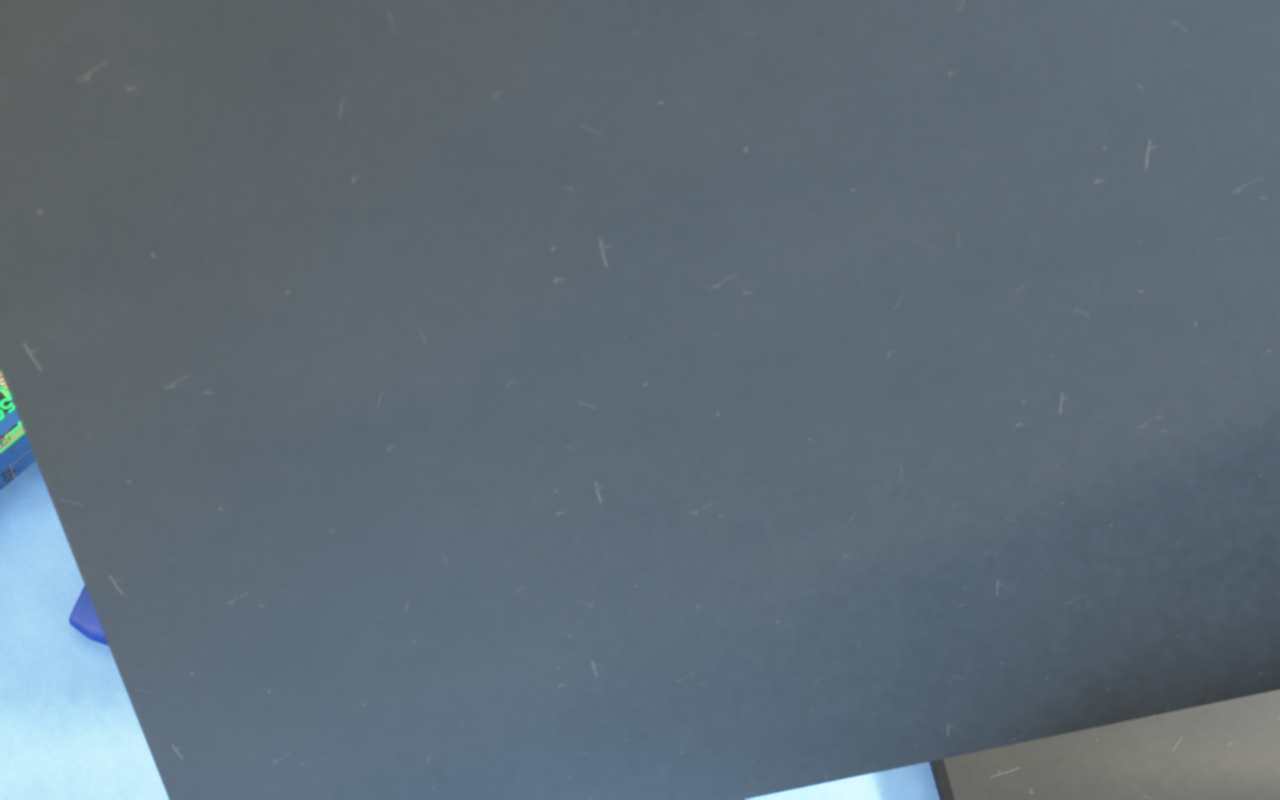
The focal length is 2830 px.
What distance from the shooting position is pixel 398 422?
401 mm

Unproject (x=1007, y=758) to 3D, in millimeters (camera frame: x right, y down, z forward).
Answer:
(91, 89, 699)

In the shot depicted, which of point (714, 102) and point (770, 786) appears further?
point (770, 786)

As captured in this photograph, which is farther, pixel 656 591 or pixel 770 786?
pixel 770 786

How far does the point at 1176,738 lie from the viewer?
70.2cm

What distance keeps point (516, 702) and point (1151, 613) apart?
0.126 metres

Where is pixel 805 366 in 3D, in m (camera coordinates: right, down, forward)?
(0.024, -0.005, 0.414)

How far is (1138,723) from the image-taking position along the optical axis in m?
0.704

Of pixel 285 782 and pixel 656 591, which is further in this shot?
pixel 285 782

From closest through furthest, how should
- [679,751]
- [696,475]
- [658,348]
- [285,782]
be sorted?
[658,348] < [696,475] < [285,782] < [679,751]

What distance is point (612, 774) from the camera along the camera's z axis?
0.558 m

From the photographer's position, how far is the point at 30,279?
0.345 metres

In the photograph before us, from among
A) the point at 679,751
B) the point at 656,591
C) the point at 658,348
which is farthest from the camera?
the point at 679,751

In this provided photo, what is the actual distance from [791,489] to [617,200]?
105mm

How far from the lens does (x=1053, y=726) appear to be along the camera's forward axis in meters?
0.593

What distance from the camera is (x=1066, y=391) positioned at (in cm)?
44.2

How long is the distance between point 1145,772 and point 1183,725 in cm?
1.6

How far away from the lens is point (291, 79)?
31.9cm

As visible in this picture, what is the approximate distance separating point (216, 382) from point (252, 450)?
2.2cm

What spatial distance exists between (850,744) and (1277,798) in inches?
6.66

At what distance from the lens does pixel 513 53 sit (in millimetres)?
324

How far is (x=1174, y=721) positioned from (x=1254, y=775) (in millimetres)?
23

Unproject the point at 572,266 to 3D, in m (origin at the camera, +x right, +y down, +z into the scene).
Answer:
(-0.009, -0.018, 0.372)
